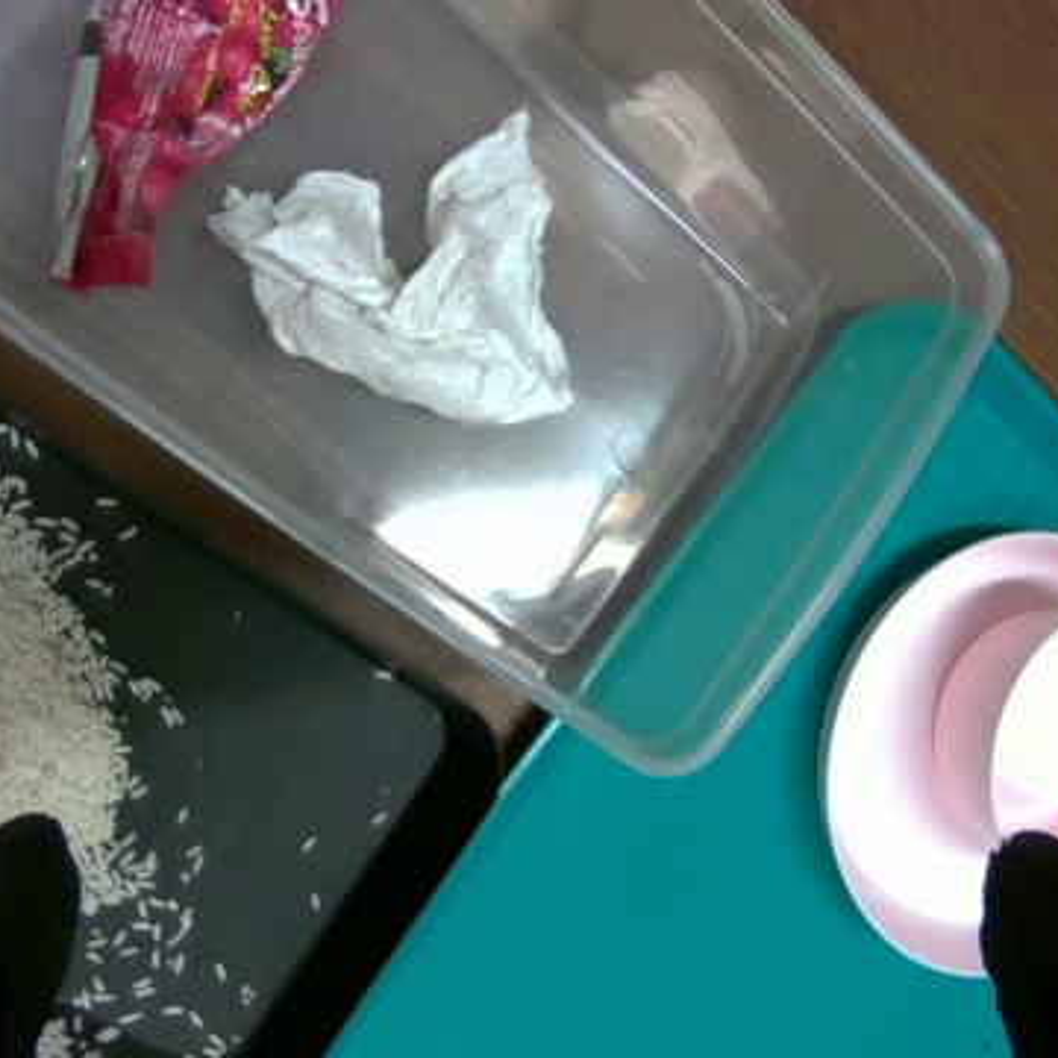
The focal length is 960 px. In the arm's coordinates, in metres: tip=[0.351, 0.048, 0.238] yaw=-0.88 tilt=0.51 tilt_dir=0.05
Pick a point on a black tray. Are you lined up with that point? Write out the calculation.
Black tray: at (318, 753)
Where the gripper would land: (310, 592)
Error right in the image ~ 0.002 m
Error up in the image ~ -0.055 m
Image right, in the arm's axes = (cos(yaw), sin(yaw)) = (cos(-0.88), sin(-0.88)) = (0.637, -0.771)
Image up, in the arm's axes = (-sin(yaw), cos(yaw)) = (0.771, 0.637)
Move = error right * image right + error up * image up = 0.002 * (0.637, -0.771) + (-0.055) * (0.771, 0.637) = (-0.041, -0.037) m
Goal = tip + move = (0.351, 0.048) + (-0.041, -0.037) = (0.310, 0.011) m
Length of the move = sqrt((-0.041)**2 + (-0.037)**2) = 0.055 m
Lined up (within 0.02 m)? 0.055 >= 0.02, so no
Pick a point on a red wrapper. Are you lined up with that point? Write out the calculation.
Red wrapper: at (195, 63)
Where the gripper would land: (310, 592)
Error right in the image ~ -0.034 m
Error up in the image ~ 0.161 m
Image right, in the arm's axes = (cos(yaw), sin(yaw)) = (cos(-0.88), sin(-0.88)) = (0.637, -0.771)
Image up, in the arm's axes = (-sin(yaw), cos(yaw)) = (0.771, 0.637)
Move = error right * image right + error up * image up = -0.034 * (0.637, -0.771) + 0.161 * (0.771, 0.637) = (0.102, 0.129) m
Goal = tip + move = (0.351, 0.048) + (0.102, 0.129) = (0.453, 0.177) m
Length of the move = sqrt(0.102**2 + 0.129**2) = 0.164 m
Lined up (within 0.02 m)? 0.164 >= 0.02, so no
